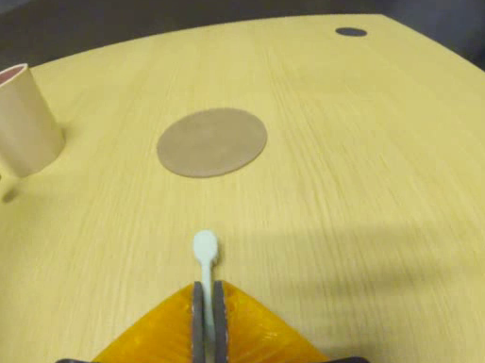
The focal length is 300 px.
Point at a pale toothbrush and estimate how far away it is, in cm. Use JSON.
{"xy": [205, 253], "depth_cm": 14.4}
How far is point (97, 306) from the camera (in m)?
0.135
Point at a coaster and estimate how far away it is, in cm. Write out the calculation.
Pixel: (212, 141)
Endpoints: (156, 151), (267, 135)
Apparent size = √((267 − 156)² + (151 − 135)²) = 112 px
Physical size ≈ 8.7 cm
Depth = focal length × physical size ÷ apparent size = 300 × 8.7 ÷ 112 = 23.3 cm
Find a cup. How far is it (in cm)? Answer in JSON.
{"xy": [11, 122], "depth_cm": 20.0}
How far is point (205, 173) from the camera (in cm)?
20.5
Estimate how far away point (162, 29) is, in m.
0.575
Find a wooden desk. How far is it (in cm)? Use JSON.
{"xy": [360, 189], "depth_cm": 17.0}
